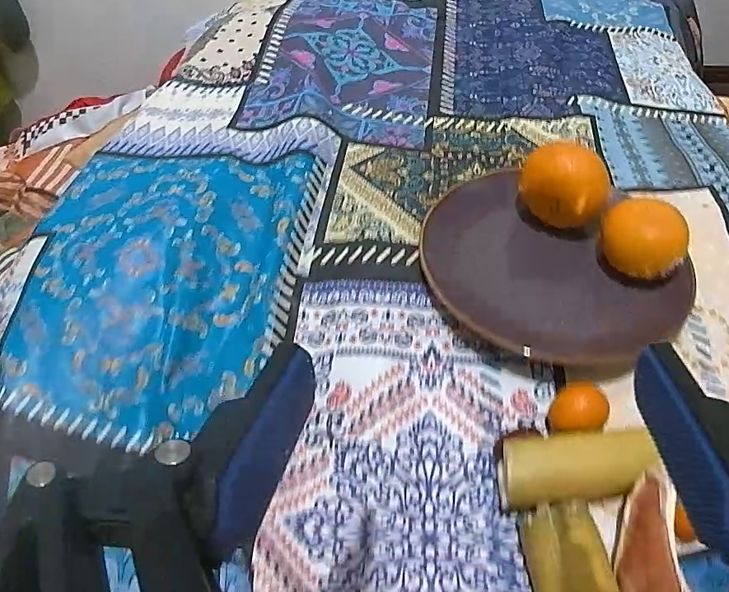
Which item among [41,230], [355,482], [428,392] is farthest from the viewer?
[41,230]

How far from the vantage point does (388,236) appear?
14.23 inches

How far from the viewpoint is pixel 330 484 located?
0.260m

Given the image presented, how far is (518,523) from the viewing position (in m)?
0.232

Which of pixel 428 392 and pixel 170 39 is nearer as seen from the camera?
pixel 428 392

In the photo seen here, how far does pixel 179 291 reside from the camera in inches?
12.63

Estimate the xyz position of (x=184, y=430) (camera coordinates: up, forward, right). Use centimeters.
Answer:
(-7.7, 26.9, -10.4)

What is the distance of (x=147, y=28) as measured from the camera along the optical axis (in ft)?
3.880

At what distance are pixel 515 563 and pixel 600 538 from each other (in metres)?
0.044

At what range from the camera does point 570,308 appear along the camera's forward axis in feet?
1.008

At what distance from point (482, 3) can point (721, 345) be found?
0.515m

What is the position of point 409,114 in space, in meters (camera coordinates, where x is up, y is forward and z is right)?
(0.173, 0.463, 0.040)

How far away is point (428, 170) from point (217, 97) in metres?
0.232

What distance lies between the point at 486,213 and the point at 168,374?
24.7 centimetres

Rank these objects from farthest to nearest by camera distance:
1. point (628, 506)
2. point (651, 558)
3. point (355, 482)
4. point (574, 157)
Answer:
point (574, 157)
point (355, 482)
point (628, 506)
point (651, 558)

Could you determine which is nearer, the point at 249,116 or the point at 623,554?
the point at 623,554

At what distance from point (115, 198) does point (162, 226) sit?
7.2cm

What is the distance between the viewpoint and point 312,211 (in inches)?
14.90

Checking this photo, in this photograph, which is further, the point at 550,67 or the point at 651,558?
the point at 550,67

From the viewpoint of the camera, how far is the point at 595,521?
0.225 meters

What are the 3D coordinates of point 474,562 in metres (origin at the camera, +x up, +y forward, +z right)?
(-0.134, 0.223, 0.046)

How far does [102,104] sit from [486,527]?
2.685 feet

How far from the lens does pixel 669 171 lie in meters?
0.383
